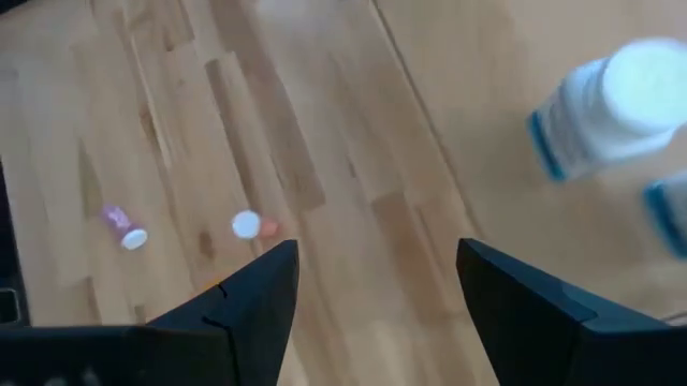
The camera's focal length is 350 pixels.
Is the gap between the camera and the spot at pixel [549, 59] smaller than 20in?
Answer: Yes.
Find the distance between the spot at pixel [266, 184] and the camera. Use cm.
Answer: Approx. 40.4cm.
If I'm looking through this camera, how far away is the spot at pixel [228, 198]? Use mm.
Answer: Approx. 409mm.
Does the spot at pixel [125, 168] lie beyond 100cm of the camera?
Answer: No.
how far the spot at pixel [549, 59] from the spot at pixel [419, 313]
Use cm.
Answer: Approx. 25.8cm.
